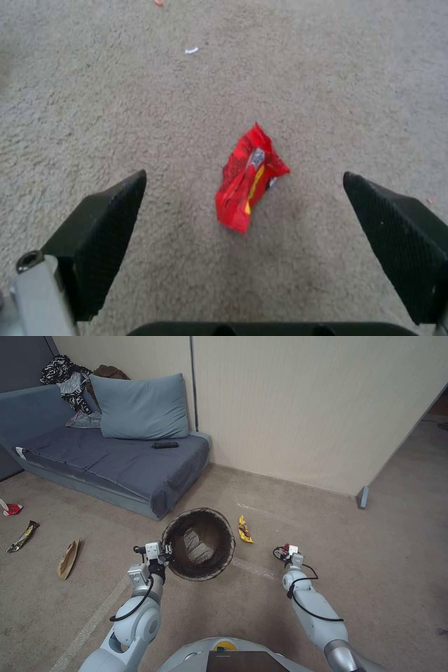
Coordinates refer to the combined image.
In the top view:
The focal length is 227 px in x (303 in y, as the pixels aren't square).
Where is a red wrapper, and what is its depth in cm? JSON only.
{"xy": [248, 182], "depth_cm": 14.1}
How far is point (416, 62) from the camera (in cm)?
24.6
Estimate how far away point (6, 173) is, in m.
0.161
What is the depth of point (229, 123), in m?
0.193
